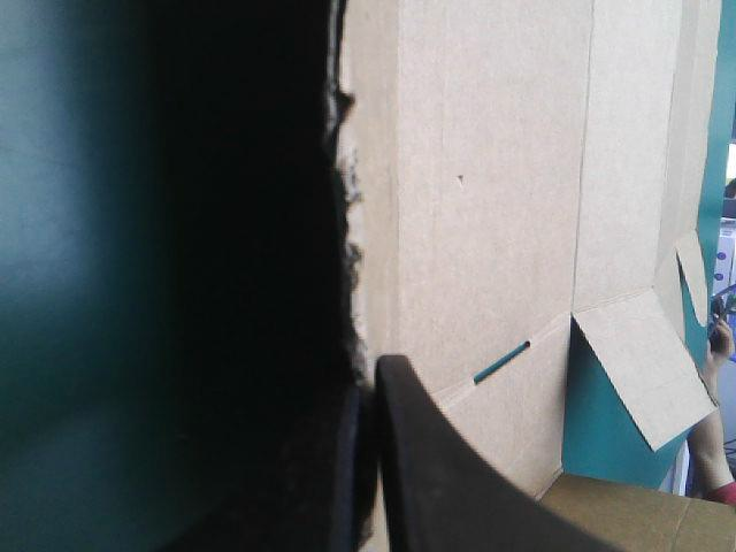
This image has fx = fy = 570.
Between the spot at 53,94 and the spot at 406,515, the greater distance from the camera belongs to the spot at 53,94.
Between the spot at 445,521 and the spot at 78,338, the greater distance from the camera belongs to the spot at 78,338.
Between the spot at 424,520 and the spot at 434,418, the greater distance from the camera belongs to the spot at 434,418.
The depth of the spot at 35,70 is 11.1 cm.
